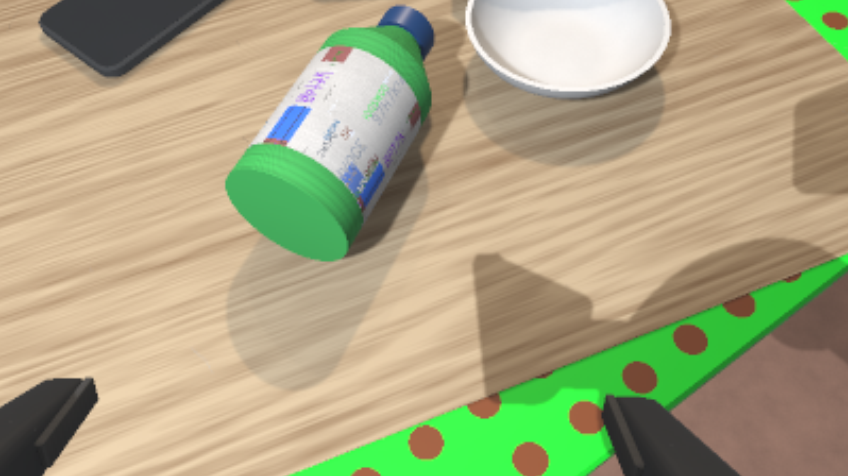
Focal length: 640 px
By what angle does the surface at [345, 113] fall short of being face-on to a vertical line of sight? 22°
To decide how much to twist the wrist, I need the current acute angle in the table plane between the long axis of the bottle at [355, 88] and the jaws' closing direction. 67°
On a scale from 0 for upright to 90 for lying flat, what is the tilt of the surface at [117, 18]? 90°
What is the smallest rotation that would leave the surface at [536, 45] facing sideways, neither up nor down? 90°
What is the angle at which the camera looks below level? 57°
